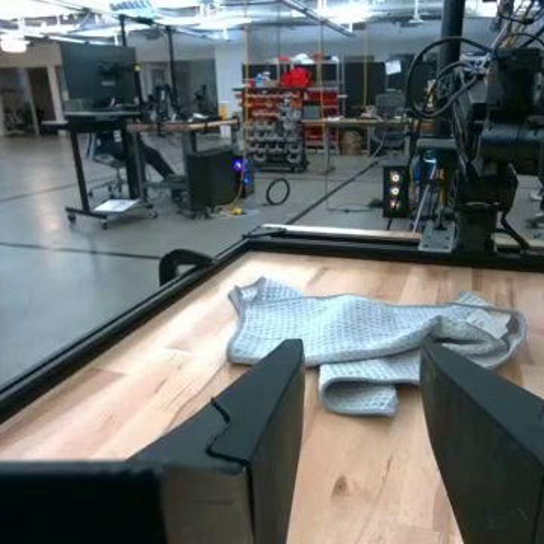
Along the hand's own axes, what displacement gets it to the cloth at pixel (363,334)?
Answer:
Right: 32 millimetres, down: 160 millimetres and forward: 333 millimetres.
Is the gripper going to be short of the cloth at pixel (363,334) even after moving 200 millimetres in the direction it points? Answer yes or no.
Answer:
Yes.
